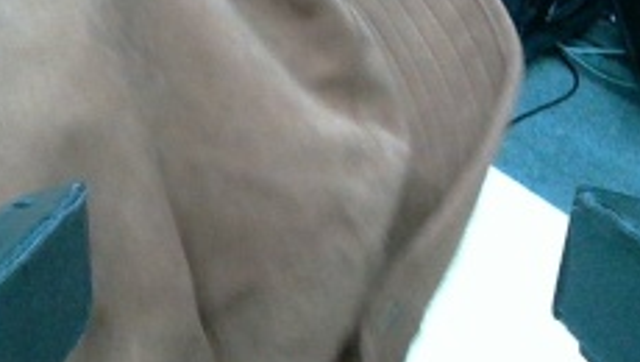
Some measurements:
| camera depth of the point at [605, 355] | 9 cm |
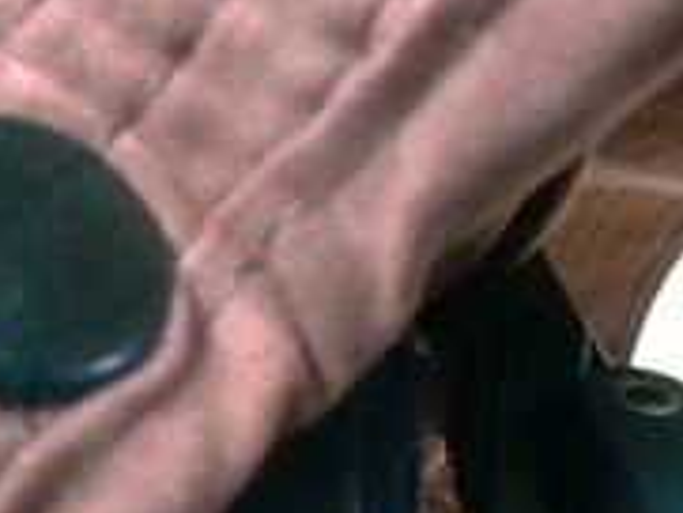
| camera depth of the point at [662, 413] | 7 cm |
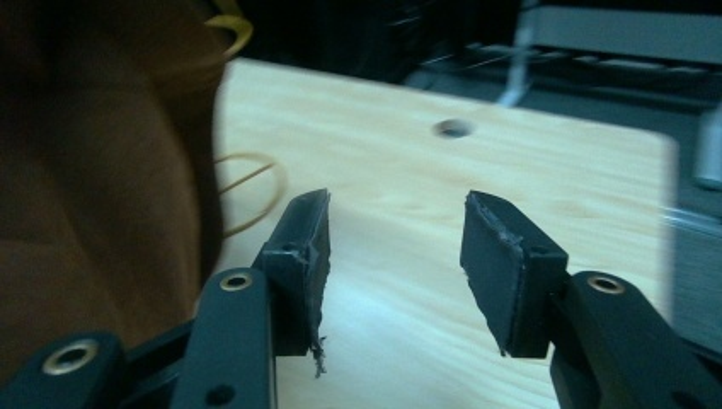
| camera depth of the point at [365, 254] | 38 cm |
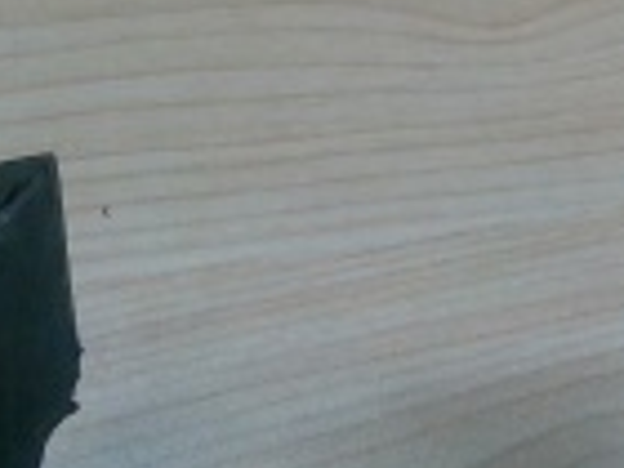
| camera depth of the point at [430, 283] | 16 cm |
